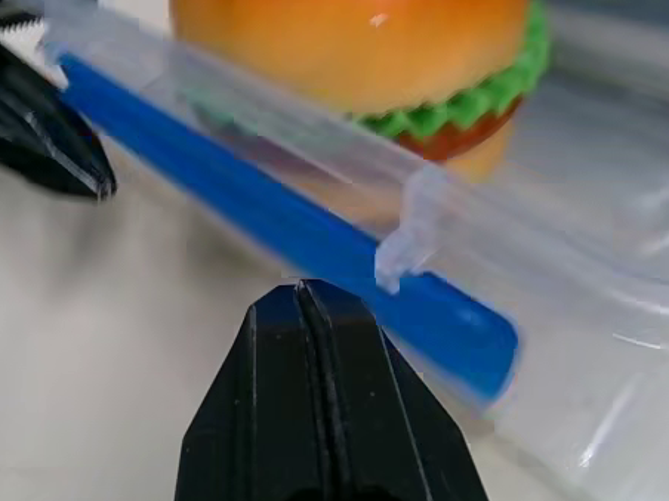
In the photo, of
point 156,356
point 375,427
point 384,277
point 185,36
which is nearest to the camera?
point 375,427

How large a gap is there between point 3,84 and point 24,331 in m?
0.092

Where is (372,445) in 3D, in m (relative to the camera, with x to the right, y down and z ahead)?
(0.004, 0.020, 0.060)

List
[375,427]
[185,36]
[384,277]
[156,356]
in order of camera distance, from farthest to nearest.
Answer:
[156,356]
[185,36]
[384,277]
[375,427]

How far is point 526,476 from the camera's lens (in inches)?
6.12

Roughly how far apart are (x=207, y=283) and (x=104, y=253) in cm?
5.1

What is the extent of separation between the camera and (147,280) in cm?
21.5

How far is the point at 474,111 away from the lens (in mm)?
146

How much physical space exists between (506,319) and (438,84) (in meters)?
0.059

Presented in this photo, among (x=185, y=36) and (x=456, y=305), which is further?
(x=185, y=36)

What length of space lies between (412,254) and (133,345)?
0.127m

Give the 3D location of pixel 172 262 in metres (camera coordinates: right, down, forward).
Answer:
(-0.062, 0.004, 0.219)

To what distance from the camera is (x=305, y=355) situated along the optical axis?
0.070 metres

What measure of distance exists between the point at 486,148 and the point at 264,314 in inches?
4.16

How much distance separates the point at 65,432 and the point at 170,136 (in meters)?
0.104

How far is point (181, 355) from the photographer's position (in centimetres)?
19.2

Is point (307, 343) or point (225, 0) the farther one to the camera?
point (225, 0)

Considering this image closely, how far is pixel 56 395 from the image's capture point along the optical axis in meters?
0.189

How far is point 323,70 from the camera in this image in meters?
0.133

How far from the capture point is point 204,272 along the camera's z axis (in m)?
0.213

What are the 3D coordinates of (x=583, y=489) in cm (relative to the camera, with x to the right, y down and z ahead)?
(6.2, 6.0, 15.2)

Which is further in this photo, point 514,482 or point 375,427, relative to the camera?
point 514,482

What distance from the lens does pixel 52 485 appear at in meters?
0.169
